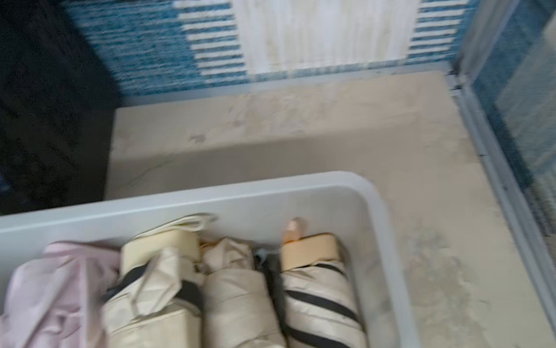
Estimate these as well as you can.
distant one of the striped umbrella at (322, 311), the point at (406, 3): the point at (406, 3)
the storage box at (175, 198) observed depth: 8.8 in
camera-to-point at (33, 223) distance: 8.8 in
